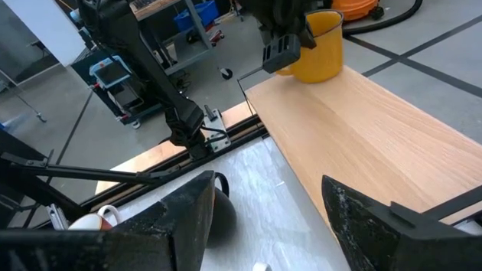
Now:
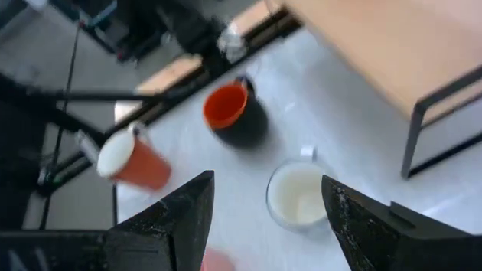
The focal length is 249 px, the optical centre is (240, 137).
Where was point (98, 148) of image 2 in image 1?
[67, 222]
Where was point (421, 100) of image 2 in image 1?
hidden
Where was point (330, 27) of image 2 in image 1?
[290, 147]
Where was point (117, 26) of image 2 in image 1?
[128, 92]
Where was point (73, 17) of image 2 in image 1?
[90, 80]
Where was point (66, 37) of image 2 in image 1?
[80, 95]
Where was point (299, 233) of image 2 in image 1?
out of view
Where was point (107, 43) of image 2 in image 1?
[116, 105]
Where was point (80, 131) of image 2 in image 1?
[53, 205]
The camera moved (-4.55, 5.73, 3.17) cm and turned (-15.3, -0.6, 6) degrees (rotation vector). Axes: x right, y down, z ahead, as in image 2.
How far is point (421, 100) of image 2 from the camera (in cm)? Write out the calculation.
In image 1: hidden, so can't triangulate
Depth ~ 20.8 cm
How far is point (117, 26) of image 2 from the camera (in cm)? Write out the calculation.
In image 1: (128, 92)
Lens distortion: small
With the camera's turn undone = (128, 92) rotated by (15.3, 0.6, -6) degrees = (114, 32)
Parallax in y = 32 - 26 = 6 px, too small to triangulate
Depth ~ 243.3 cm
